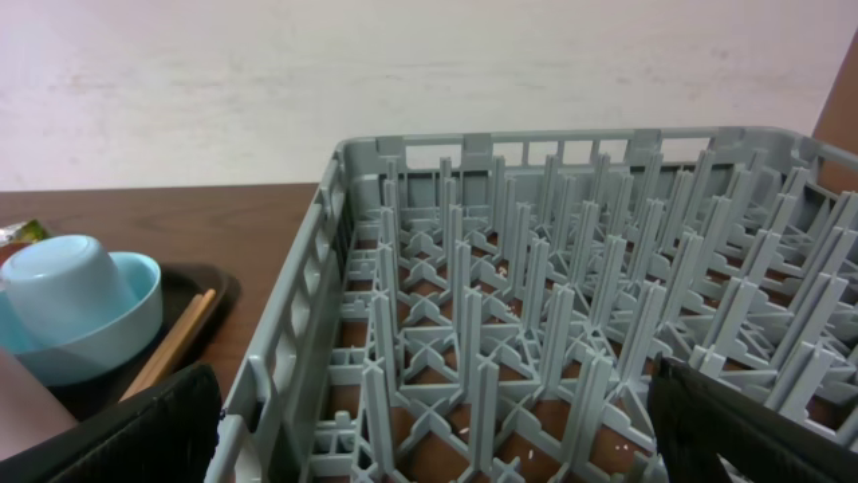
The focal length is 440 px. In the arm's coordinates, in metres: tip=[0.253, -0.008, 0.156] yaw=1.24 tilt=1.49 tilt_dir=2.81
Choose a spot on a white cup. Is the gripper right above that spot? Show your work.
White cup: at (70, 294)
Going straight down, the gripper lands: below the picture
Gap right in the picture ~ -0.239 m
Gap up in the picture ~ 0.164 m
Picture right, in the arm's axes = (cos(yaw), sin(yaw)) = (cos(1.24), sin(1.24)) = (0.325, 0.946)
Picture up, in the arm's axes = (-sin(yaw), cos(yaw)) = (-0.946, 0.325)
Move = gap right * picture right + gap up * picture up = -0.239 * (0.325, 0.946) + 0.164 * (-0.946, 0.325) = (-0.233, -0.173) m
Goal = tip + move = (0.253, -0.008) + (-0.233, -0.173) = (0.020, -0.181) m
Distance to move = sqrt((-0.233)**2 + (-0.173)**2) = 0.290 m
Lined up (within 0.02 m)? 0.290 >= 0.02, so no
